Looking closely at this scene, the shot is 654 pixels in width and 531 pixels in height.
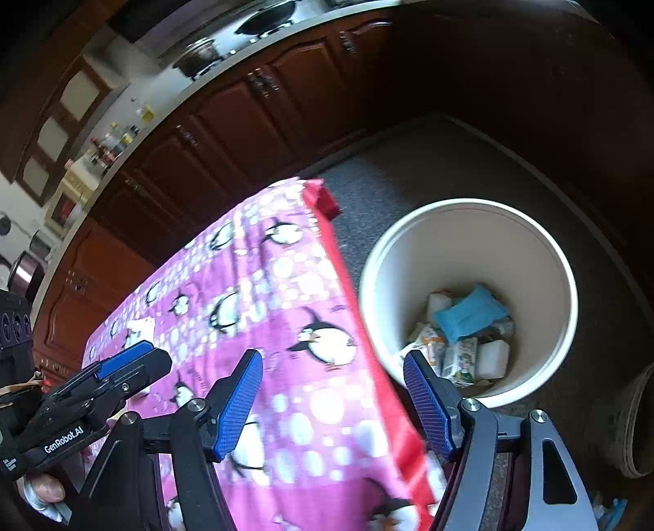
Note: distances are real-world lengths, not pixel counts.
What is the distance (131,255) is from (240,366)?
5.260ft

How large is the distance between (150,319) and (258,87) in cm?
104.7

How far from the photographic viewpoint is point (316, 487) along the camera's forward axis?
0.372 feet

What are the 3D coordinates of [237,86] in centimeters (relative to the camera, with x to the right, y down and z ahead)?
(-39.7, -88.4, 76.9)

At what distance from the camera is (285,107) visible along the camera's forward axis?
92.0 centimetres

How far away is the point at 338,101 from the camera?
0.955 m

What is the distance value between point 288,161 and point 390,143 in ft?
1.819

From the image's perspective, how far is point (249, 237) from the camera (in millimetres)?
303

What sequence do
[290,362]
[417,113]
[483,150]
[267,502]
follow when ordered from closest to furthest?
[267,502], [290,362], [483,150], [417,113]

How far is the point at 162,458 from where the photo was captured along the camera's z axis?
19.4cm

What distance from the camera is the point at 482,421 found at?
0.203 ft

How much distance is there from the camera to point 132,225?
3.562ft

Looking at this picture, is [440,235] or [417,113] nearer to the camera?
[440,235]

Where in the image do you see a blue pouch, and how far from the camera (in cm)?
[469,312], 38.1 cm

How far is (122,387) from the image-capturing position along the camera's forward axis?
0.340 ft

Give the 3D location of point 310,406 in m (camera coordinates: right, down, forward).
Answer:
(-0.013, 0.077, 0.156)

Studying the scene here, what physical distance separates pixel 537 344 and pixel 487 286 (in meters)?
0.163

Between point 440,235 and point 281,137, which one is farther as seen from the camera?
point 281,137
